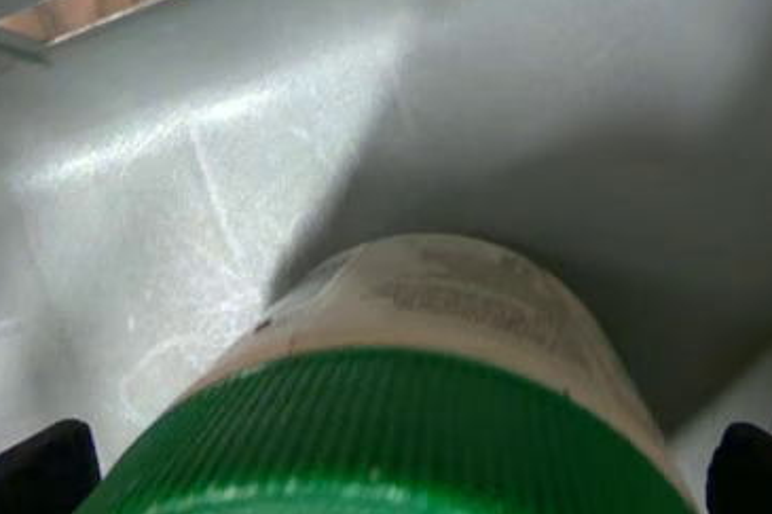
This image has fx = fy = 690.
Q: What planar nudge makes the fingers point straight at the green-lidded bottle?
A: 0.2 cm to the right, 3.8 cm up
